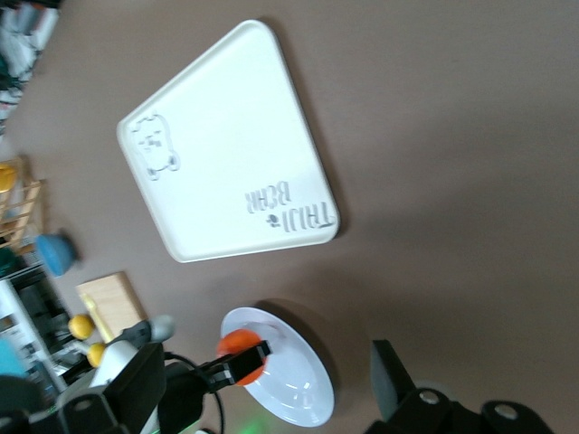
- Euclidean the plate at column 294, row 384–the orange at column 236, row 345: 5.2 in
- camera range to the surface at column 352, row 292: 17.4 in
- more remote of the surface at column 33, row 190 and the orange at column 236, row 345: the surface at column 33, row 190
